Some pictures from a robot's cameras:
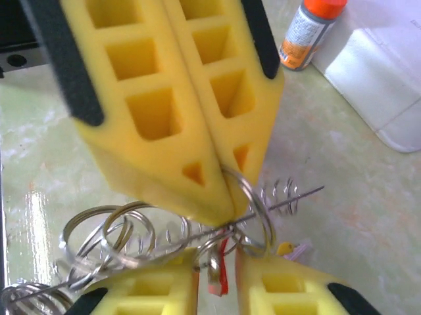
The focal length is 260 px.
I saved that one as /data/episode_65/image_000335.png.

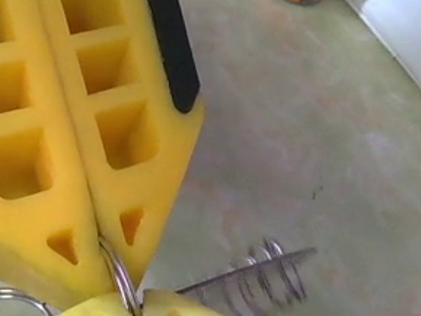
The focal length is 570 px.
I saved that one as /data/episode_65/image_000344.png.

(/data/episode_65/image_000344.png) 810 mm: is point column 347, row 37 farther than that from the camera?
no
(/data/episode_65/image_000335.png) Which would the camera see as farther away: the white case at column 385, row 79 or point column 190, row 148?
the white case at column 385, row 79
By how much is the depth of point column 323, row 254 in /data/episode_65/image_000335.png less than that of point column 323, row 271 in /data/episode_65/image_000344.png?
70 mm
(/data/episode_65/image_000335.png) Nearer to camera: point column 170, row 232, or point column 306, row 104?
point column 170, row 232
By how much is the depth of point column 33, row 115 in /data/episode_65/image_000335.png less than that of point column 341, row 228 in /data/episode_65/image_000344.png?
73 mm
